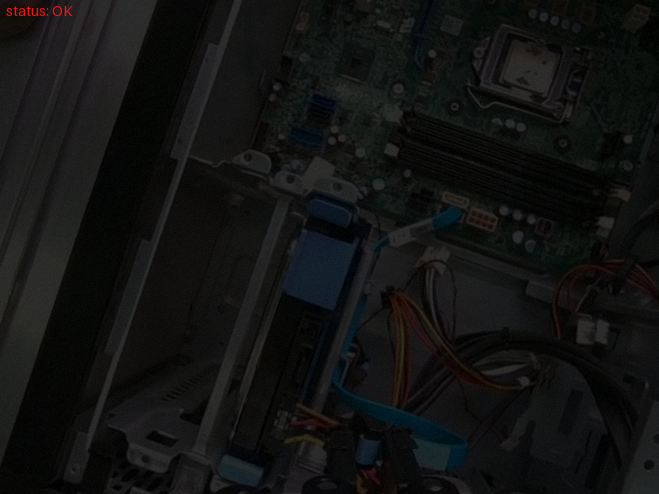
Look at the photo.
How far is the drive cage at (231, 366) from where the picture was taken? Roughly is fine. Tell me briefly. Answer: I'd say 196 mm.
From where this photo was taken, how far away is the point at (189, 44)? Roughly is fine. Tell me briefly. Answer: That's 180 mm.
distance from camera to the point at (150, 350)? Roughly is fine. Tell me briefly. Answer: Approximately 271 mm.
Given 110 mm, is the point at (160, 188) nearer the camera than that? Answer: no
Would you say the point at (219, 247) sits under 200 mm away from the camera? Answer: no
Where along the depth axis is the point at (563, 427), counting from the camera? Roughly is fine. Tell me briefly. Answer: Maybe 279 mm.
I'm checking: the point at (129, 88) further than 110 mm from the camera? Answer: yes
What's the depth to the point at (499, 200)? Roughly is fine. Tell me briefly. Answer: Its depth is about 325 mm.
